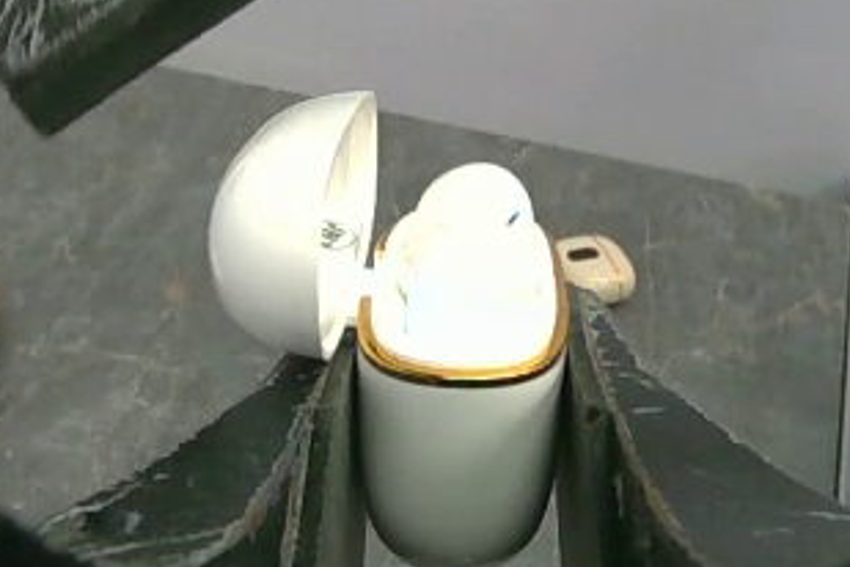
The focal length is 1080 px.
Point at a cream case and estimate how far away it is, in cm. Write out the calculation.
Position in the image: (455, 309)
Edges: (283, 114), (546, 501)
Apparent span = sqrt((546 - 283)^2 + (501 - 114)^2) = 468 px
Physical span ≈ 5.3 cm
Depth = focal length * physical span / apparent span = 1080 * 5.3 / 468 = 12.2 cm
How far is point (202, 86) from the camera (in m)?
0.851
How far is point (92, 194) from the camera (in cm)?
70.0
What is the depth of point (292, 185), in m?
0.115
